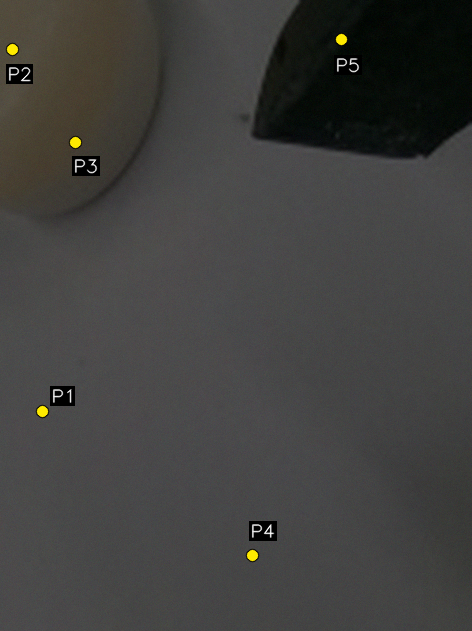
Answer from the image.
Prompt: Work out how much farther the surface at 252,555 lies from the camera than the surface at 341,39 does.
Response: 7.4 cm

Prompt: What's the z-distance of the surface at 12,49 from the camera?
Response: 18.4 cm

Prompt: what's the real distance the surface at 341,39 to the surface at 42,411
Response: 14.2 cm

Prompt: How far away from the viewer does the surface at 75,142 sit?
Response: 18.8 cm

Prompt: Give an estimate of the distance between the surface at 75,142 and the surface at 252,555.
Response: 9.8 cm

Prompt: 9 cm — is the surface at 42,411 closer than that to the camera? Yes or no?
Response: No

